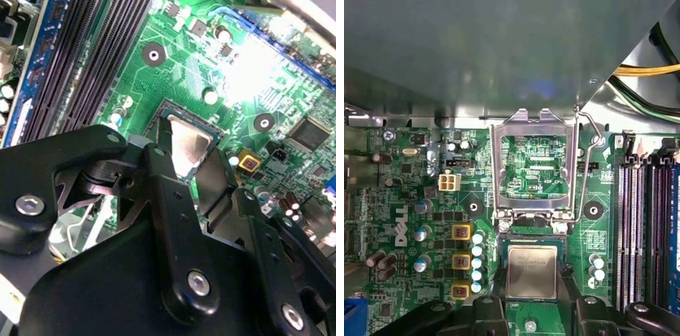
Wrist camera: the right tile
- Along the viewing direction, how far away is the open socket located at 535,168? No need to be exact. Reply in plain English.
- The depth of the open socket located at 535,168 is 7 inches.
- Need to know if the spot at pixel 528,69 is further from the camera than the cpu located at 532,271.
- No
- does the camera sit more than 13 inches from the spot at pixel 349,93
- No
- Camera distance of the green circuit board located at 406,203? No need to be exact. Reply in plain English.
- From the viewpoint of this photo, the green circuit board located at 406,203 is 7 inches away.
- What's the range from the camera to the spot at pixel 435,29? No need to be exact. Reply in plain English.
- Judging by eye, the spot at pixel 435,29 is 3 inches from the camera.
